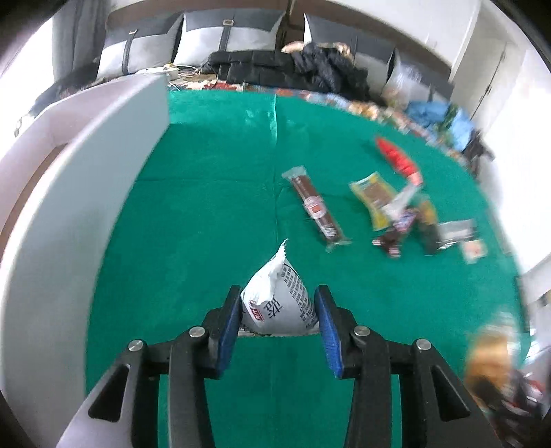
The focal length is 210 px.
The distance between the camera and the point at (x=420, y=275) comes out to 21 cm.
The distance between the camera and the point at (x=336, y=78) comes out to 68 cm.
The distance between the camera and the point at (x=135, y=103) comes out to 16 cm.
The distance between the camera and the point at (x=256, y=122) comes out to 33 cm.
